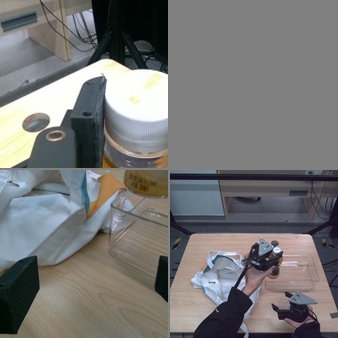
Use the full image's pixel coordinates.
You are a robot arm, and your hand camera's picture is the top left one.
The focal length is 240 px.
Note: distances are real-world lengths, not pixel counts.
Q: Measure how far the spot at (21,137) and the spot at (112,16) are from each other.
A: 113.8 centimeters
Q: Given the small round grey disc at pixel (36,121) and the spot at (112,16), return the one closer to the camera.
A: The small round grey disc at pixel (36,121)
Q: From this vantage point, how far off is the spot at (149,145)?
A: 7.3 centimeters
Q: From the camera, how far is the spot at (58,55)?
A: 186.0 centimeters
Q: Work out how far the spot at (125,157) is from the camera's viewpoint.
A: 7.8 centimeters
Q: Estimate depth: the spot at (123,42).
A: 151.1 centimeters
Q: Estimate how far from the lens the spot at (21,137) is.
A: 42.8 centimeters
